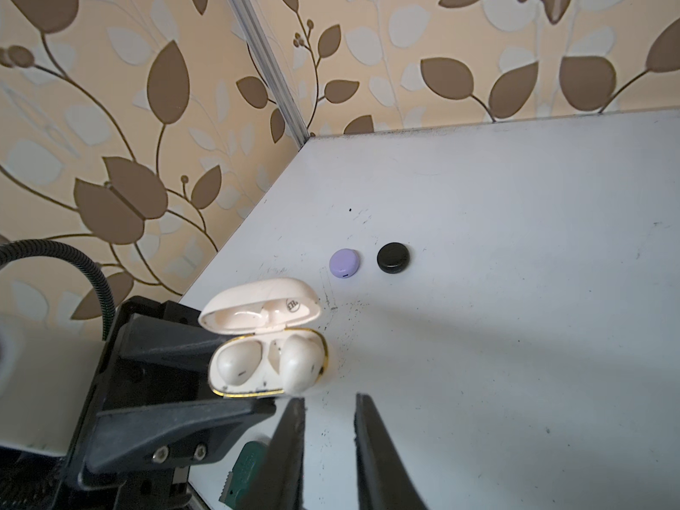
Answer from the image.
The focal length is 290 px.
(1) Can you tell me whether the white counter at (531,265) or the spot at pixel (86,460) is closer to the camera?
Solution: the spot at pixel (86,460)
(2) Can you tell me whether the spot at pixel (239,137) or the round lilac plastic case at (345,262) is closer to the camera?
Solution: the round lilac plastic case at (345,262)
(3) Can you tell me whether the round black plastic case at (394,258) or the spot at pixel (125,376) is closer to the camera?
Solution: the spot at pixel (125,376)
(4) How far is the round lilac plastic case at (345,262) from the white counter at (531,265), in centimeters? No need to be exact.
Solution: My estimate is 25 cm.
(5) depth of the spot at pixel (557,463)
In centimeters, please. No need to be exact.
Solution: 26 cm from the camera.
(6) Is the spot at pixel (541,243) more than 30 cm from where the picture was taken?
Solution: Yep
